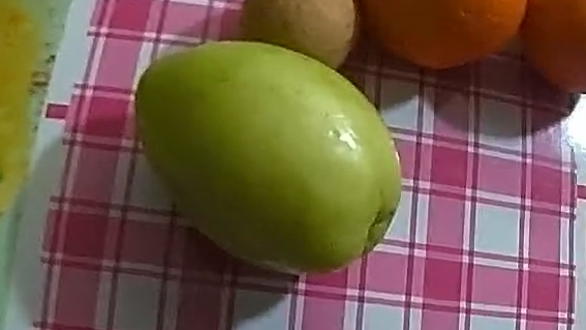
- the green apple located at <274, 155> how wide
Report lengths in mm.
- My estimate is 39 mm.
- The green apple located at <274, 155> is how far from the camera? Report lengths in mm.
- I'd estimate 101 mm.
